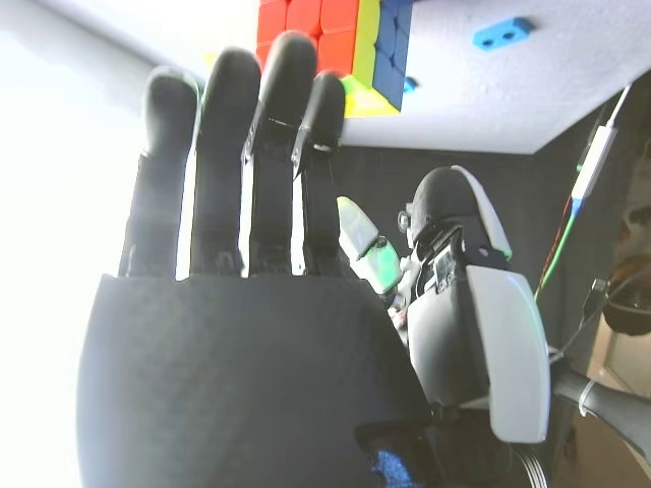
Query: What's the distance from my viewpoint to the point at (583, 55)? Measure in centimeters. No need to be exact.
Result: About 31 centimeters.
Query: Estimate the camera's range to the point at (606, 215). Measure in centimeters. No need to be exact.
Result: About 98 centimeters.
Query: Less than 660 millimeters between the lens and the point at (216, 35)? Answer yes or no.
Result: Yes.
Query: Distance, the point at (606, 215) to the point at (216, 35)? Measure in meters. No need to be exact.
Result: About 1.19 meters.
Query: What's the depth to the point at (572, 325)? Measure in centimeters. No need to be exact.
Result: About 106 centimeters.
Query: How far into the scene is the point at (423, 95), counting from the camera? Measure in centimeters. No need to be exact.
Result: About 48 centimeters.
